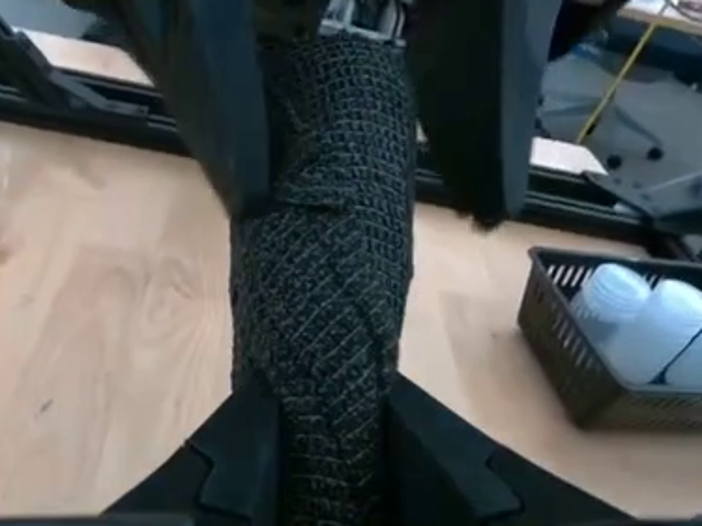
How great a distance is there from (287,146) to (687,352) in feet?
1.187

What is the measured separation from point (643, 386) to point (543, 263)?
9.8 centimetres

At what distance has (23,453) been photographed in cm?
24.1

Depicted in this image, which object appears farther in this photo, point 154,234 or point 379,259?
point 154,234

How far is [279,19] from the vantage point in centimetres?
16.9

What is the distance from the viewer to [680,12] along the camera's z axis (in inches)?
79.69

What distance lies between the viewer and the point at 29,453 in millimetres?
241

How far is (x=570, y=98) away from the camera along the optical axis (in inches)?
129.72

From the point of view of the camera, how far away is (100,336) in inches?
11.97

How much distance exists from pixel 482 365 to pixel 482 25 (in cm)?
26.0

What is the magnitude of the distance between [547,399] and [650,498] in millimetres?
69

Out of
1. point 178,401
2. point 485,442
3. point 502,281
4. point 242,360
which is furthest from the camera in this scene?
point 502,281

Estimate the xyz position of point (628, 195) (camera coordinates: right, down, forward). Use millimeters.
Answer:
(237, -57, 569)

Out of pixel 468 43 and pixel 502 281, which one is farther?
pixel 502 281

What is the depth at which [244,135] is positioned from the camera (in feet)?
0.364

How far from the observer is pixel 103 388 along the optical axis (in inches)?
11.02

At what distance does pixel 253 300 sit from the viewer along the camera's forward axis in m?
0.105

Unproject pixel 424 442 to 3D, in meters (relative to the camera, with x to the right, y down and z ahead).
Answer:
(0.009, 0.022, 0.076)

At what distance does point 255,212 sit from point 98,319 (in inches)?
9.35

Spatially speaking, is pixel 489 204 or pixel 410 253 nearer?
pixel 410 253

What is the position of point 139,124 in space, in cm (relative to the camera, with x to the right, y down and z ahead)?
(-16.0, -10.5, 44.6)

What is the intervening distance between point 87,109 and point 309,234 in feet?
1.306

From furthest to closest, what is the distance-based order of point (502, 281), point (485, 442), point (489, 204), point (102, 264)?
1. point (502, 281)
2. point (102, 264)
3. point (489, 204)
4. point (485, 442)
